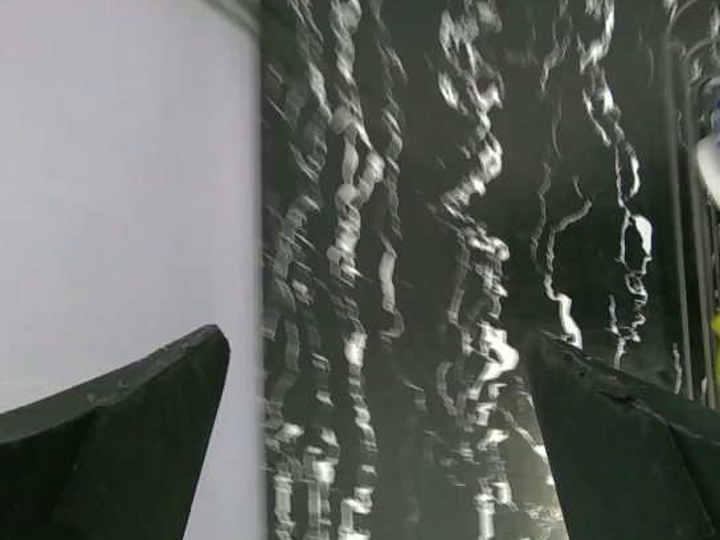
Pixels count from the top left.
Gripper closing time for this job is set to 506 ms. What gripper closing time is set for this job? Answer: 506 ms
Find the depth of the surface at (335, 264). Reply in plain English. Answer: Roughly 0.470 metres.
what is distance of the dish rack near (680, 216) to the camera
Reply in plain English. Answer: Somewhere near 0.327 metres.
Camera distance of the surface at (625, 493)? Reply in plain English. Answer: Looks like 0.088 metres.
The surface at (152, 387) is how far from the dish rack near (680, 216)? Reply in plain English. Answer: Just about 0.342 metres.
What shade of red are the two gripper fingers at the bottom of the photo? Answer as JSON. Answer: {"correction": "The gripper fingers are not red; they are dark, close to black."}
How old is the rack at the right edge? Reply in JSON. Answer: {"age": null, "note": "I can't tell the rack's age from a photo."}
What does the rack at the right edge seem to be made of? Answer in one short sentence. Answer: It seems to be made of metal wire.
